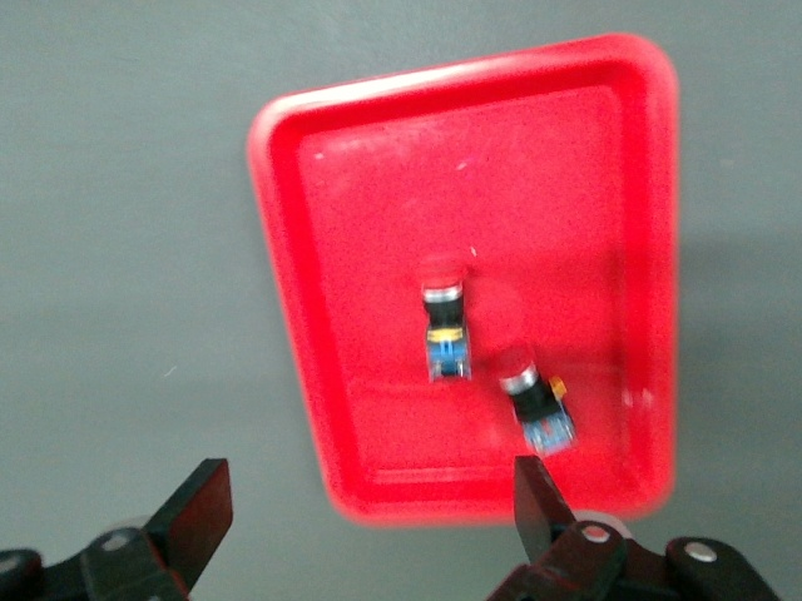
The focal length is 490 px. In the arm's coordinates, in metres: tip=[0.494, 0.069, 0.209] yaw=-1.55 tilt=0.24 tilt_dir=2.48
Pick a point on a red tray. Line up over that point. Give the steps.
Red tray: pixel (521, 165)
Where the gripper would land: (430, 323)
Gap right in the image ≈ 0.060 m
Gap up in the image ≈ 0.105 m
Image right, in the arm's axes = (cos(yaw), sin(yaw)) = (cos(-1.55), sin(-1.55)) = (0.021, -1.000)
Image up, in the arm's axes = (-sin(yaw), cos(yaw)) = (1.000, 0.021)
Move = gap right * image right + gap up * image up = 0.060 * (0.021, -1.000) + 0.105 * (1.000, 0.021) = (0.106, -0.058) m
New position = tip + move = (0.494, 0.069) + (0.106, -0.058) = (0.600, 0.011) m
Length of the move = sqrt(0.106^2 + (-0.058)^2) = 0.121 m
Lined up before moving (within 0.02 m)? 0.121 >= 0.02, so no
